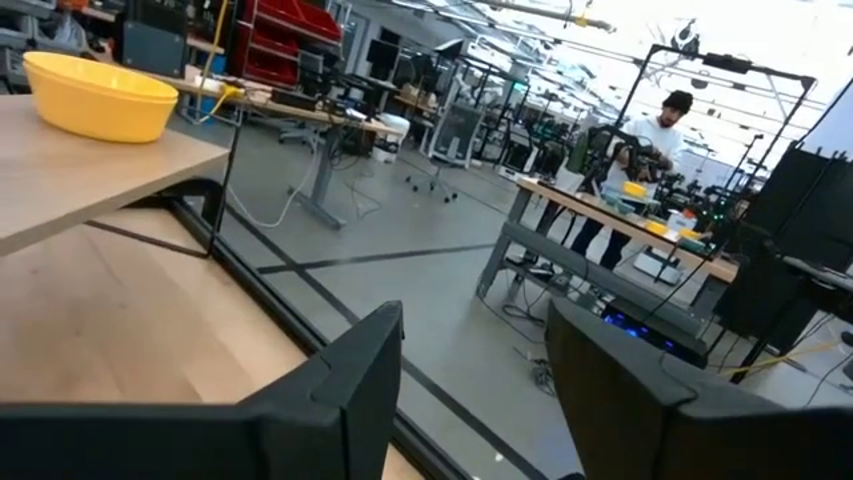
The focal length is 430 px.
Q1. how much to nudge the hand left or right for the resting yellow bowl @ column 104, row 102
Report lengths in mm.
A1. Left by 302 mm.

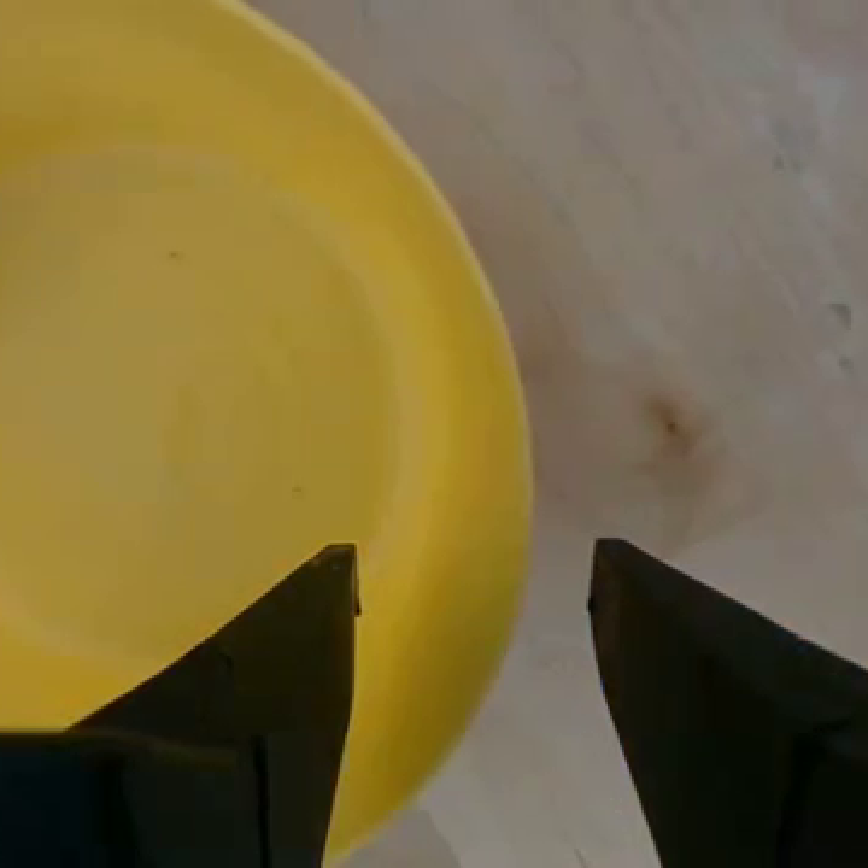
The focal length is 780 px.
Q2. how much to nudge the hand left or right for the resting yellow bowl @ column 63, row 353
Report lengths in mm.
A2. Left by 66 mm.

